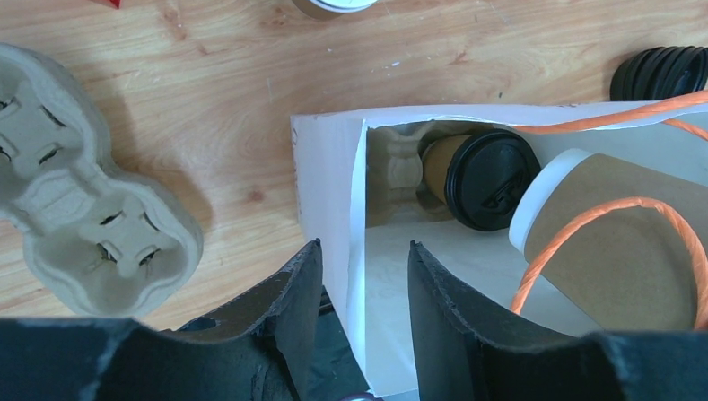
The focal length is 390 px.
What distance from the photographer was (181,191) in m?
0.374

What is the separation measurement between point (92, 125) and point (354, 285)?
243 mm

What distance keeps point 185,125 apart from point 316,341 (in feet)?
0.875

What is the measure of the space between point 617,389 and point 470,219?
1.007ft

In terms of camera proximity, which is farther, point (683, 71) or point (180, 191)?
point (683, 71)

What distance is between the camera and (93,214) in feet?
1.007

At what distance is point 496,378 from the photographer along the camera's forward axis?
0.052 m

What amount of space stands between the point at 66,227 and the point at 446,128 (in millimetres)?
341

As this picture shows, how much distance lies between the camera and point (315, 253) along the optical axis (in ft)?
0.424

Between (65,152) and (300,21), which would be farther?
(300,21)

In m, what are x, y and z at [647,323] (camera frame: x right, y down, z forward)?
(0.112, 0.047, 0.142)

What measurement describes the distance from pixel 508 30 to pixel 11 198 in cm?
48.2

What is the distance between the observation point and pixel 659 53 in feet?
1.429

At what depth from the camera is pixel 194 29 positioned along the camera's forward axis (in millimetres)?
349

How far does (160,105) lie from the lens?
0.354 metres

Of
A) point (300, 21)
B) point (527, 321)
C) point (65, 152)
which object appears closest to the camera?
point (527, 321)

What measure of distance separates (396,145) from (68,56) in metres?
0.296

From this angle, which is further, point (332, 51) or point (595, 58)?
point (595, 58)

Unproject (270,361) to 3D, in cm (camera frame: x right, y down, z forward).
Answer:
(-1.4, 2.8, 6.8)

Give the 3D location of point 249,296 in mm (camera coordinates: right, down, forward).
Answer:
(-24, 23, 92)

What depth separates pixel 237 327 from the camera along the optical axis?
0.232 ft

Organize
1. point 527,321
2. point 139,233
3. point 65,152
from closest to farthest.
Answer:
point 527,321, point 65,152, point 139,233

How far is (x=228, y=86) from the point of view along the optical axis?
1.201 ft
